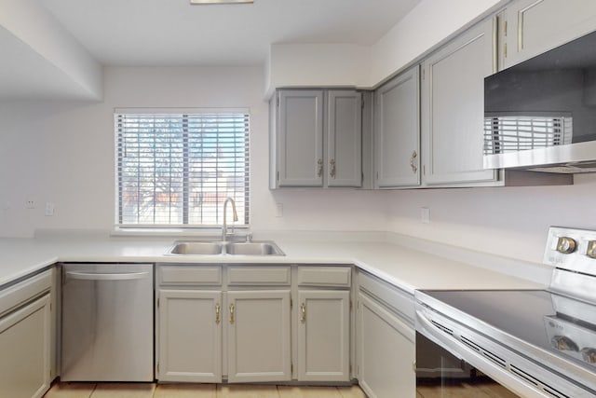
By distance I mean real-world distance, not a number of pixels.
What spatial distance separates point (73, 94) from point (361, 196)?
7.79ft

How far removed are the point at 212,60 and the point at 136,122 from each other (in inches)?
32.8

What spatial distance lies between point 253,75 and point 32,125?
1838 mm

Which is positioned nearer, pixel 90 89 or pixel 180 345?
pixel 180 345

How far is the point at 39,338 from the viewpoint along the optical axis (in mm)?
2031

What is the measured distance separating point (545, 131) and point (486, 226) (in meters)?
0.94

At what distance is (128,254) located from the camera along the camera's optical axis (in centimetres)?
229

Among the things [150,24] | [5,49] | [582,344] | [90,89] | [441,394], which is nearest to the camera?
[582,344]

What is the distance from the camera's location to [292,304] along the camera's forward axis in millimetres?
2273

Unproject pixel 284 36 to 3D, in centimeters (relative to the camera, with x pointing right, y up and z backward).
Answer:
(-9, 109, -247)

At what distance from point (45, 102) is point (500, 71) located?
3.25 meters

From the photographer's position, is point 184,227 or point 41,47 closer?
point 41,47

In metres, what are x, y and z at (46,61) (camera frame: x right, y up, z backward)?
(-1.46, 0.80, -2.12)

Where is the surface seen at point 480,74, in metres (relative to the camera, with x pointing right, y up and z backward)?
(0.77, 0.53, -1.54)

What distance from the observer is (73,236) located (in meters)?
2.96

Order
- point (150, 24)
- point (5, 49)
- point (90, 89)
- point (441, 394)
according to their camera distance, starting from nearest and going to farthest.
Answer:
point (441, 394) → point (5, 49) → point (150, 24) → point (90, 89)

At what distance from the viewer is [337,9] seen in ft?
7.06

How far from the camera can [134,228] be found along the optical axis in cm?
300

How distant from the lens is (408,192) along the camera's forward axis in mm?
2715

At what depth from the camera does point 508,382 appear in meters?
1.00

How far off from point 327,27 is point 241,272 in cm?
165

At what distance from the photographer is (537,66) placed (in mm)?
1105
